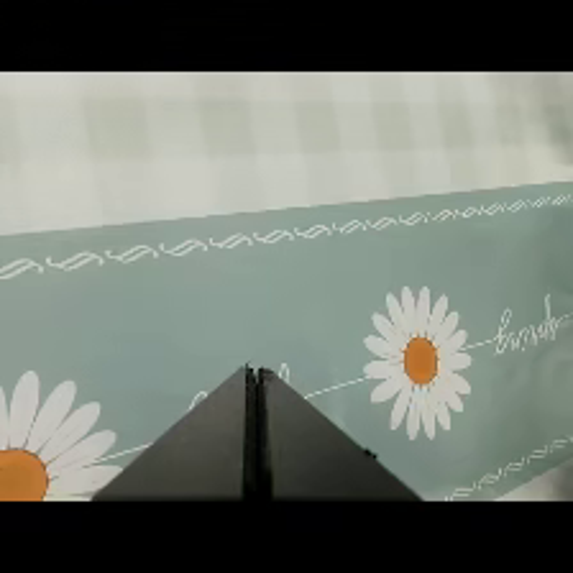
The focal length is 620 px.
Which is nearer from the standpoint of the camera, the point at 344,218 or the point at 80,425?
the point at 80,425

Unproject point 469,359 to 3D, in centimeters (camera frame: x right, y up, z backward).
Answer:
(16.9, -5.3, -51.4)

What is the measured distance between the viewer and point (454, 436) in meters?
0.495

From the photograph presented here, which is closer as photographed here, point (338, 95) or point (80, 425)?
point (80, 425)

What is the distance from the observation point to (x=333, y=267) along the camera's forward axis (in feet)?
1.469

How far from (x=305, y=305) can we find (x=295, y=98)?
0.150 meters

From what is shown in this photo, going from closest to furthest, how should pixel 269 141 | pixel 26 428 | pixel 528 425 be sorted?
pixel 26 428
pixel 269 141
pixel 528 425

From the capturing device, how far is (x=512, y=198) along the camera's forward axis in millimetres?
565

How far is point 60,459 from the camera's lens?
1.093 ft

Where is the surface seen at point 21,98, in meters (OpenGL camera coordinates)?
(-0.136, 0.110, -0.341)

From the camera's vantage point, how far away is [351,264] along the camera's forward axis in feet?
1.499

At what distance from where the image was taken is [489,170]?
552 mm

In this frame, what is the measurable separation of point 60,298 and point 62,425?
0.231 ft

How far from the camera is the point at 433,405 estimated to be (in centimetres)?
48.7

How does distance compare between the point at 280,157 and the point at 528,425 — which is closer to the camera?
the point at 280,157

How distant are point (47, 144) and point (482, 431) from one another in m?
0.399

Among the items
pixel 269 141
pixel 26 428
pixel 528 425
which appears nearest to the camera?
pixel 26 428

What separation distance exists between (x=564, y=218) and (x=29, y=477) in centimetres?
53.0

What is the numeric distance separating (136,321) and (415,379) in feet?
0.756

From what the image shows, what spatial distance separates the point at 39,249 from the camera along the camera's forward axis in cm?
33.9

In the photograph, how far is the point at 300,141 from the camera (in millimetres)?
442

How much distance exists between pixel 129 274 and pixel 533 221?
398mm

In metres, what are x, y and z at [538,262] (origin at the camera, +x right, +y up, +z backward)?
(0.254, 0.032, -0.576)
